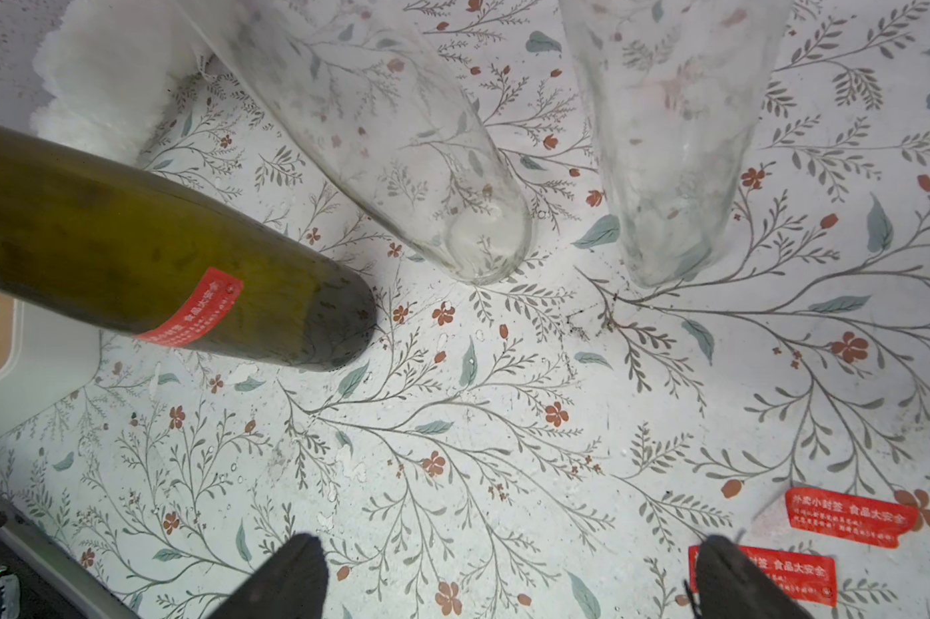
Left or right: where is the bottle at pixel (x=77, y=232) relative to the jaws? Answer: left
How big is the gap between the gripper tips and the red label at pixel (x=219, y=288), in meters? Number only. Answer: 0.201
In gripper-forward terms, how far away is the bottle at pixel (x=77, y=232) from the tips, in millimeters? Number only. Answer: 109
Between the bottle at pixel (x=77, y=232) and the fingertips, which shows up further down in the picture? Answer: the fingertips
